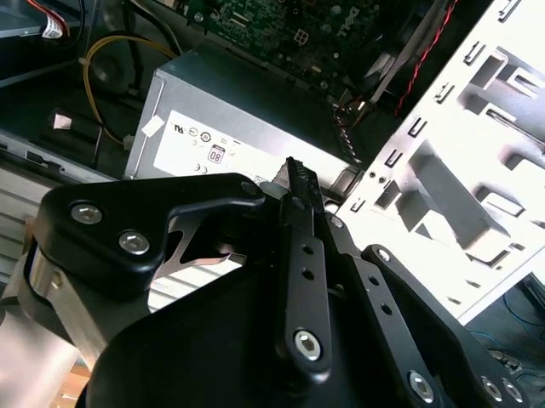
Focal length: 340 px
Tell me how far into the scene point x=261, y=104 sits, measured from the camera. A rough figure will do. 229mm
From the camera's point of view, which is nearer: point x=24, y=192 or point x=129, y=123? point x=24, y=192
Would you say point x=484, y=41 or point x=215, y=66 is farther from the camera? point x=215, y=66
Distance from camera to point x=143, y=47: does it exceed 230mm? True or false? true
From the viewpoint of this shot, is point x=477, y=342 under 200mm away? True or false? true
Please compute the straight-line distance between point x=129, y=123 and point x=215, y=66. A rough figure will do. 129mm
What distance separates point x=477, y=342 from point x=143, y=47? A rough figure will do. 351mm
Estimate the distance that separates point x=484, y=41 and point x=261, y=104. A rough figure will do. 130mm
